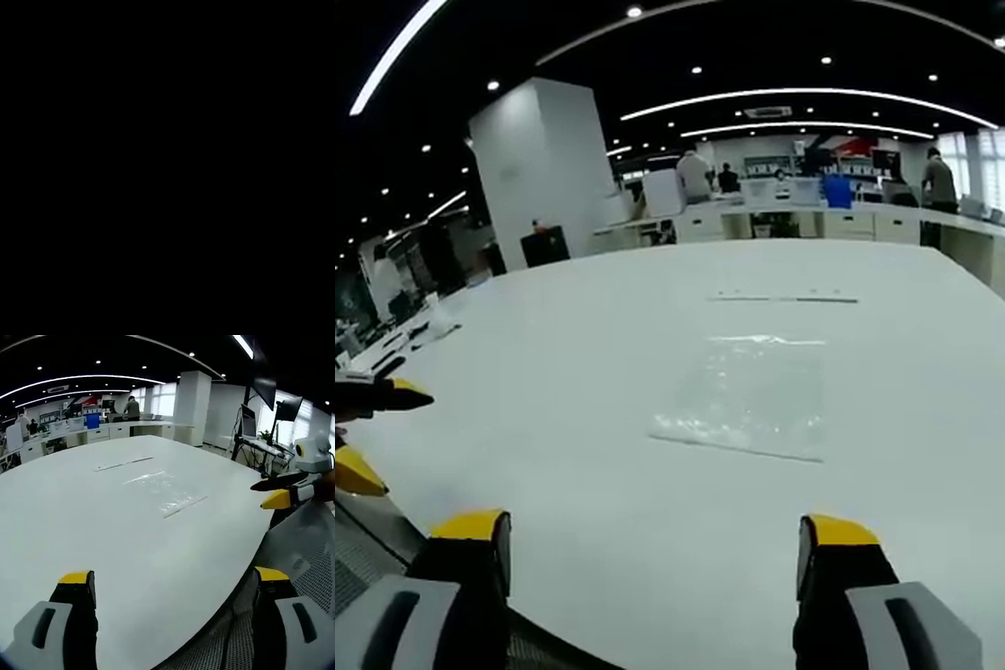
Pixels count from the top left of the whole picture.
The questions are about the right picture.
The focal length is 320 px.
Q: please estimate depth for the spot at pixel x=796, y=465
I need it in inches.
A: Looks like 9.5 inches.
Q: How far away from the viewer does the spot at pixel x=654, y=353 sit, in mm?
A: I'd estimate 461 millimetres.
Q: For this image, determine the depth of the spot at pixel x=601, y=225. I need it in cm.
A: Around 272.2 centimetres.
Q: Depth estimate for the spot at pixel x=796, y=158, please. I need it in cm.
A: It's 466.0 centimetres away.
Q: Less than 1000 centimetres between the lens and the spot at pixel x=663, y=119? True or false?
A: True
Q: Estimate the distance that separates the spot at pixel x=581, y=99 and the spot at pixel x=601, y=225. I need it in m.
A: Best guess: 1.365 metres.
